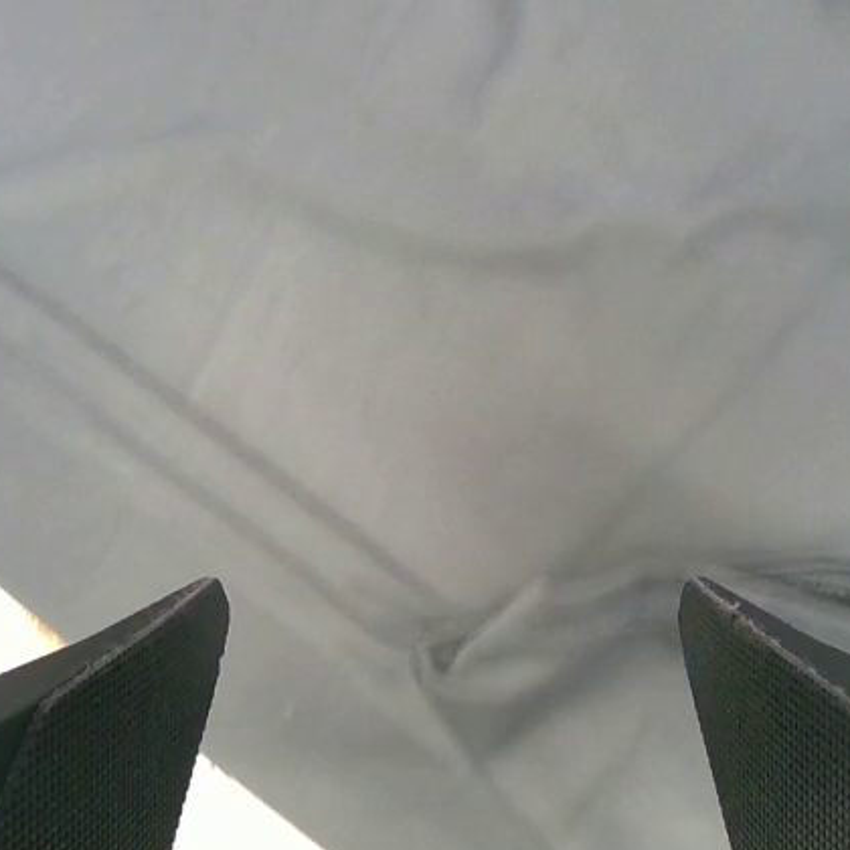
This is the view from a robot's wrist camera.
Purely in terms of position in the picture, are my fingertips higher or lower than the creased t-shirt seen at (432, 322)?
lower
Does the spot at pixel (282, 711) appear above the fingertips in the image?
no
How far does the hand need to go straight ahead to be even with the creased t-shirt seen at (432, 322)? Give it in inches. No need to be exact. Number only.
5
